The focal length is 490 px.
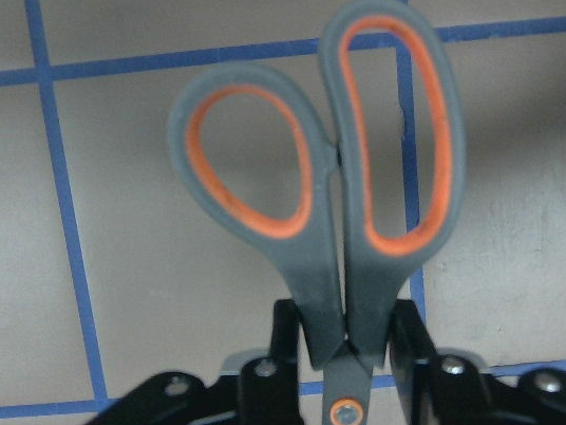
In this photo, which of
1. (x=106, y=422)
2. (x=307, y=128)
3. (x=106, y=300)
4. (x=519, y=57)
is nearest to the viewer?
(x=106, y=422)

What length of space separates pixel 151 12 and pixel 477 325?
1.031 feet

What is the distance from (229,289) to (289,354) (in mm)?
245

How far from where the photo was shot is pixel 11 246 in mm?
365

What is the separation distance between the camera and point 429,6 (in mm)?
317

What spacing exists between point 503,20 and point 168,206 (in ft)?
0.85

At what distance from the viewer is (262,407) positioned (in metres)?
0.09

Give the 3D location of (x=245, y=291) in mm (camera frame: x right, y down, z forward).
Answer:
(-27, 57, 360)

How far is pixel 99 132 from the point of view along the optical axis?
13.62 inches

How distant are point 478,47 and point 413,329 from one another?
0.25m

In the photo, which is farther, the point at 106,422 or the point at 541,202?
the point at 541,202

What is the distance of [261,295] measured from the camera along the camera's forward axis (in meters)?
0.36

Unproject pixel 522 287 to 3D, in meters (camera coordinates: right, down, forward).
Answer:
(0.172, 0.054, 0.347)

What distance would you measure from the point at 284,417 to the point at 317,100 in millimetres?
271

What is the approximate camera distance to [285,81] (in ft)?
0.44

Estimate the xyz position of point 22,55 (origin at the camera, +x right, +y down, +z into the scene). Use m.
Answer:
(-0.174, -0.105, 0.339)

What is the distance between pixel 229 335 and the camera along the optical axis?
0.37 metres

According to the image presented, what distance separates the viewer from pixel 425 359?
0.12 m

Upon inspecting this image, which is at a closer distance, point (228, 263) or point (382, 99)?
point (382, 99)

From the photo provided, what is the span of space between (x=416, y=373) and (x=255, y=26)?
269mm

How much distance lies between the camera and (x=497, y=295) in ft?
1.15

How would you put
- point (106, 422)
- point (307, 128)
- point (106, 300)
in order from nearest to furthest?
point (106, 422), point (307, 128), point (106, 300)

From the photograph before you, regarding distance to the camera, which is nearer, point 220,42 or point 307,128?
point 307,128
